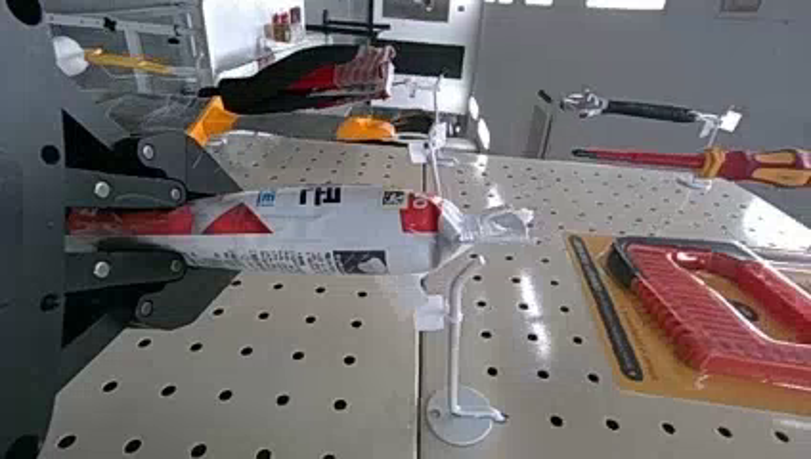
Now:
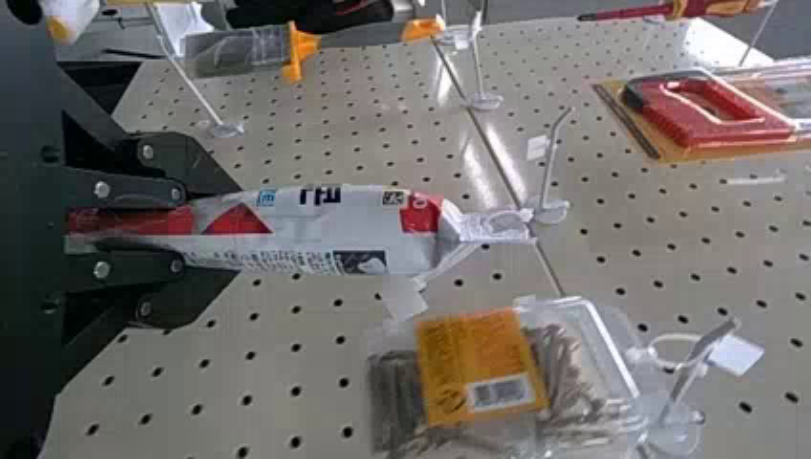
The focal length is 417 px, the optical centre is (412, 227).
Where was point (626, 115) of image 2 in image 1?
[603, 289]
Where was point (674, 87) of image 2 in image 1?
[689, 260]
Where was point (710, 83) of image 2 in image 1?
[751, 266]
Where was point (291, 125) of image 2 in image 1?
hidden
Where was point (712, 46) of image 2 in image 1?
[765, 226]
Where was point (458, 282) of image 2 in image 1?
out of view
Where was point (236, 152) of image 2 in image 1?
hidden
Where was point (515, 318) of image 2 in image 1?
out of view
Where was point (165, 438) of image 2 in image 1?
out of view
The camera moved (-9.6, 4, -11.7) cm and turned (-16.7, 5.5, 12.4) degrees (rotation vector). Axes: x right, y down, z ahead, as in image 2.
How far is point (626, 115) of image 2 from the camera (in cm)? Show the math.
In image 1: (603, 289)
Lens distortion: small
Without the rotation = (603, 289) rotated by (16.7, -5.5, -12.4) degrees = (554, 130)
Disparity in x = 554 - 626 = -72 px
Pixels from centre = 554 - 412 = 142 px
Depth = (focal length * move right - pixels from centre * move ahead) / disparity = (417 * (-9.6) - 142 * (-11.7)) / (-72) = (-4003.2 - (-1661.4)) / (-72) = -2341.8 / (-72) = 32.5 cm
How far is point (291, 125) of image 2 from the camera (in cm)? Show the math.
In image 1: hidden, so can't triangulate
Estimated depth ~ 44.6 cm
